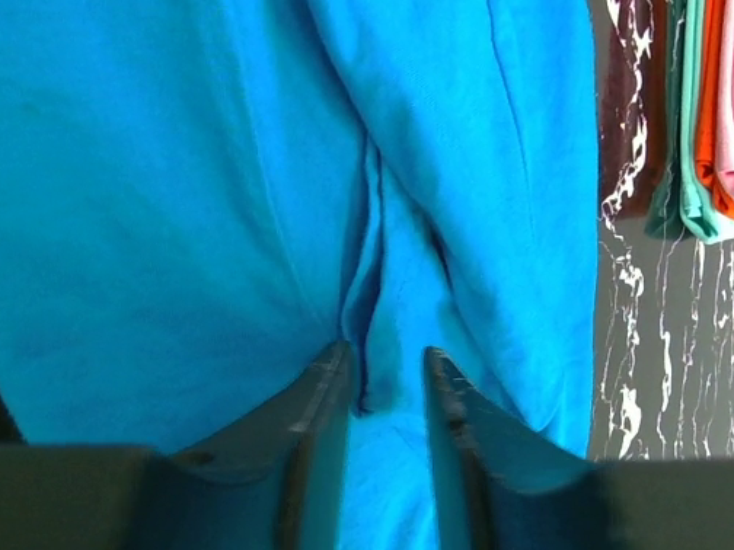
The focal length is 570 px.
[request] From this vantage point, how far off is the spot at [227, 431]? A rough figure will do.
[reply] 0.09 metres
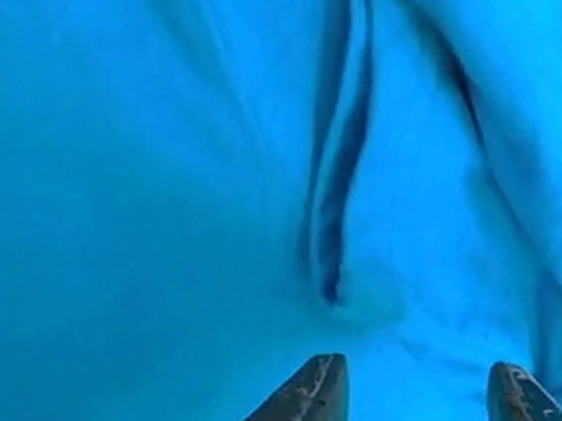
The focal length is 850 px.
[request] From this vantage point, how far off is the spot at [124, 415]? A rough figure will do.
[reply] 0.15 metres
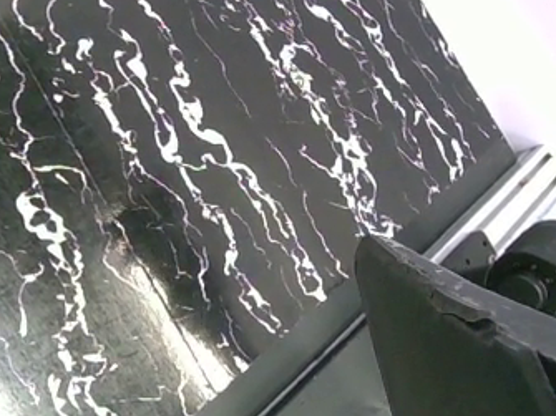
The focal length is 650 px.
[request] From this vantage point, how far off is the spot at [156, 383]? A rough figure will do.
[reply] 0.47 metres
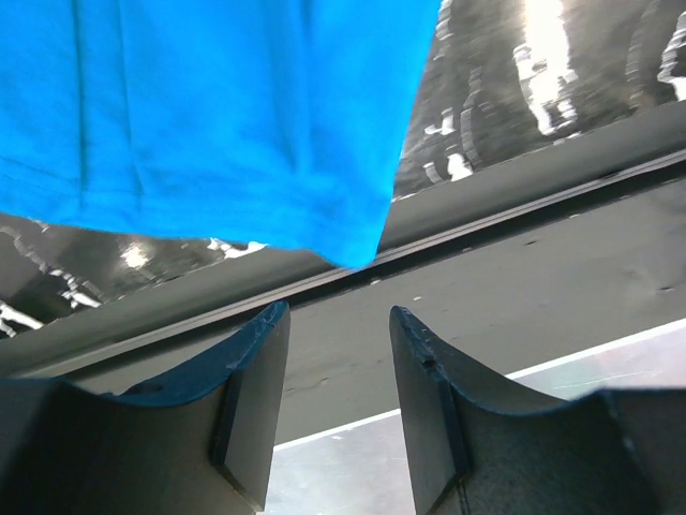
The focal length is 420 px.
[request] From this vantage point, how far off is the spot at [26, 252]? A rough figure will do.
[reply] 0.19 metres
